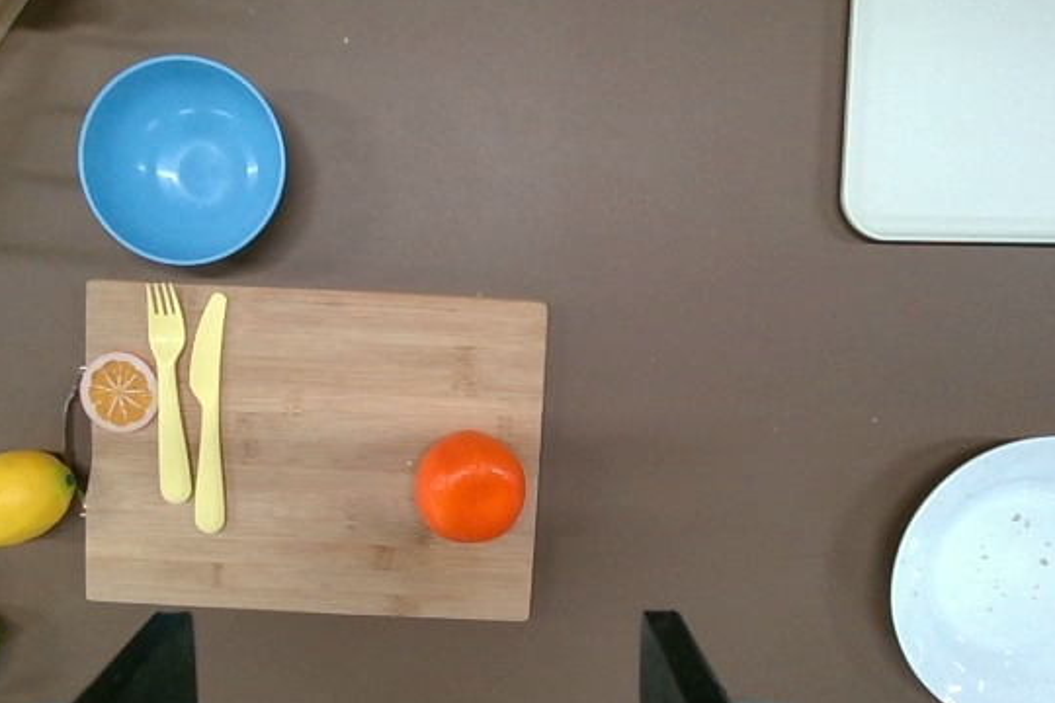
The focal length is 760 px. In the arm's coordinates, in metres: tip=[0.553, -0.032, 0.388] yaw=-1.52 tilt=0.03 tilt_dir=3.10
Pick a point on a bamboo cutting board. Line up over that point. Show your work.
Bamboo cutting board: at (340, 381)
Spot straight below the gripper: (455, 365)
Error right in the picture ≈ -0.083 m
Error up in the picture ≈ -0.011 m
Picture right, in the arm's axes = (cos(yaw), sin(yaw)) = (cos(-1.52), sin(-1.52)) = (0.051, -0.999)
Picture up, in the arm's axes = (-sin(yaw), cos(yaw)) = (0.999, 0.051)
Move = error right × picture right + error up × picture up = -0.083 × (0.051, -0.999) + (-0.011) × (0.999, 0.051) = (-0.015, 0.082) m
Goal = tip + move = (0.553, -0.032) + (-0.015, 0.082) = (0.538, 0.050) m
Distance to move = √((-0.015)² + 0.082²) = 0.083 m
Lined up already (within 0.02 m)? 0.083 ≥ 0.02, so no
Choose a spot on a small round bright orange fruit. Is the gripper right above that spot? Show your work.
Small round bright orange fruit: at (471, 479)
Spot straight below the gripper: (455, 365)
Error right in the picture ≈ 0.010 m
Error up in the picture ≈ -0.065 m
Picture right, in the arm's axes = (cos(yaw), sin(yaw)) = (cos(-1.52), sin(-1.52)) = (0.051, -0.999)
Picture up, in the arm's axes = (-sin(yaw), cos(yaw)) = (0.999, 0.051)
Move = error right × picture right + error up × picture up = 0.010 × (0.051, -0.999) + (-0.065) × (0.999, 0.051) = (-0.064, -0.013) m
Goal = tip + move = (0.553, -0.032) + (-0.064, -0.013) = (0.489, -0.045) m
Distance to move = √((-0.064)² + (-0.013)²) = 0.065 m
Lined up (within 0.02 m)? 0.065 ≥ 0.02, so no
